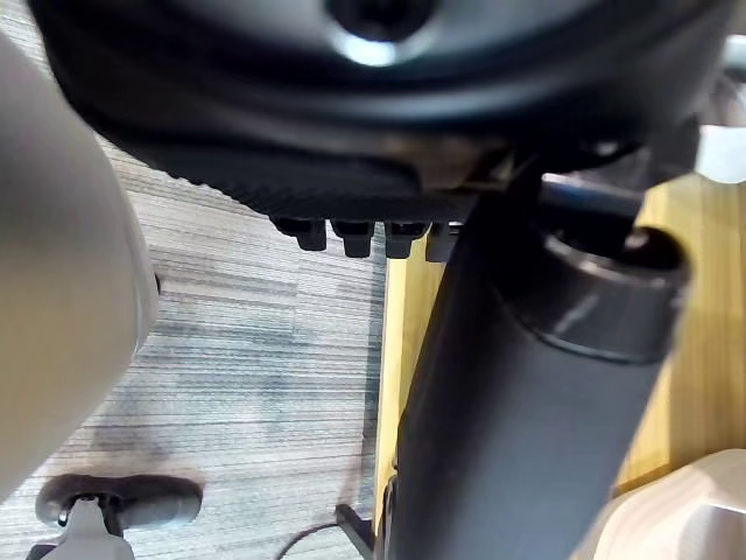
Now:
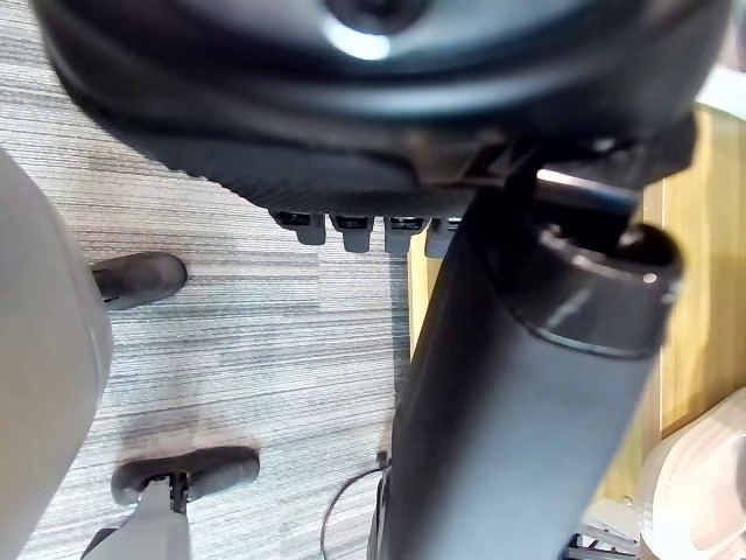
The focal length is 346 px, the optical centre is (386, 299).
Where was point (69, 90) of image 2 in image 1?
on the gripper
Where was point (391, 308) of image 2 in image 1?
[367, 347]
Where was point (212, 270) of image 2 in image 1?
[186, 288]
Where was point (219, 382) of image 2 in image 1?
[173, 404]
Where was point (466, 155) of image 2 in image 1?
on the gripper
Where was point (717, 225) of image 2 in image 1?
hidden
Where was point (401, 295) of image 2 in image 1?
[379, 335]
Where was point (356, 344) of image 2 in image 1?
[326, 381]
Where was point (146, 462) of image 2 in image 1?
[79, 479]
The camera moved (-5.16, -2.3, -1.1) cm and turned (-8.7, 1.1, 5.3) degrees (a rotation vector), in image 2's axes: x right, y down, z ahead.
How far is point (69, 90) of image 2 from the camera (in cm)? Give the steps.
In image 1: it moves with the camera, so can't triangulate
Depth by eye ≈ 4.7 cm
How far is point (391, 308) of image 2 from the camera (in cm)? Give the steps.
In image 1: (367, 347)
Lens distortion: small
With the camera's turn undone = (367, 347) rotated by (8.7, -1.1, -5.3) degrees = (363, 296)
Parallax in x = 363 - 391 = -28 px
Pixels from centre = 363 - 386 = -23 px
Depth = (focal length · move right - pixels from centre · move ahead) / parallax = (346 · (-5.16) - (-23) · (-1.1)) / (-28) = (-1785.36 - 25.3) / (-28) = -1810.66 / (-28) = 64.7 cm
